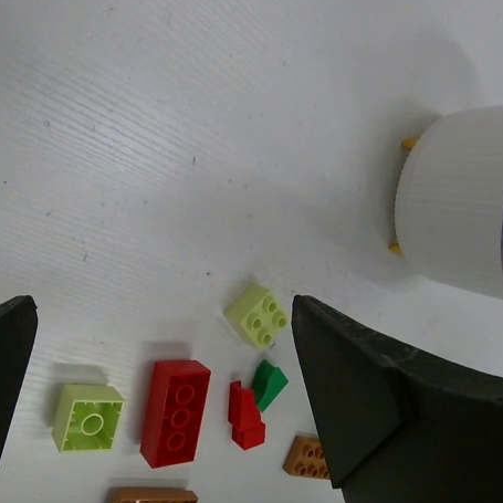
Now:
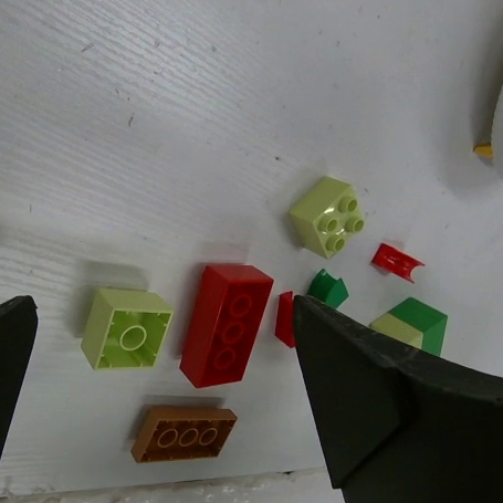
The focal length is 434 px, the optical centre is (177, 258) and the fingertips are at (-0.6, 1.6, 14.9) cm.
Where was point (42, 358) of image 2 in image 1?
[20, 444]
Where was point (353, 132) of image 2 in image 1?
[271, 248]
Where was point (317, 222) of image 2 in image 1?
[245, 322]
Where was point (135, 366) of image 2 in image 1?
[95, 449]
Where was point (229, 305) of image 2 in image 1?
[174, 394]
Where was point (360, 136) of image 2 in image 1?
[279, 250]
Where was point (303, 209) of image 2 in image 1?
[235, 311]
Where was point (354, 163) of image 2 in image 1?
[277, 271]
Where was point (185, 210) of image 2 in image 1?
[134, 319]
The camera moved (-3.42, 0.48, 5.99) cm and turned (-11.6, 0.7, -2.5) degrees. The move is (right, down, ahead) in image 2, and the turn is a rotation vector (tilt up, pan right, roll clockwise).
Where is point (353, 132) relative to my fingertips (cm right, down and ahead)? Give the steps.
Same point in image 1: (271, 248)
Lens distortion: small
Corrected for the turn = (271, 248) rotated by (11.6, -0.7, 2.5) degrees = (270, 163)
Shift in x = 270 - 353 = -83 px
Pixels from centre = 270 - 177 = 93 px
Depth = (focal length * move right - pixels from centre * move ahead) / shift = (434 * (-3.42) - 93 * 5.99) / (-83) = (-1484.28 - 557.07) / (-83) = -2041.35 / (-83) = 24.6 cm
Right of the camera = (x - centre x) * depth / focal length = (353 - 177) * 24.6 / 434 = 10.0 cm
Down from the camera = (y - centre y) * depth / focal length = (132 - 258) * 24.6 / 434 = -7.1 cm
From the fingertips = (right, down, depth) - fingertips = (10.0, -7.1, 24.6) - (-0.6, 1.6, 14.9) = (10.6, -8.7, 9.7) cm
Between the fingers? no
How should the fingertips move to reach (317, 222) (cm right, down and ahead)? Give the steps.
Same point in image 1: (245, 322)
Lens distortion: small
Corrected for the turn = (245, 322) rotated by (11.6, -0.7, 2.5) degrees = (238, 236)
Shift in x = 238 - 317 = -79 px
Pixels from centre = 238 - 177 = 61 px
Depth = (focal length * move right - pixels from centre * move ahead) / shift = (434 * (-3.42) - 61 * 5.99) / (-79) = (-1484.28 - 365.39) / (-79) = -1849.67 / (-79) = 23.4 cm
Right of the camera = (x - centre x) * depth / focal length = (317 - 177) * 23.4 / 434 = 7.5 cm
Down from the camera = (y - centre y) * depth / focal length = (222 - 258) * 23.4 / 434 = -1.9 cm
From the fingertips = (right, down, depth) - fingertips = (7.5, -1.9, 23.4) - (-0.6, 1.6, 14.9) = (8.1, -3.5, 8.5) cm
Between the fingers? no
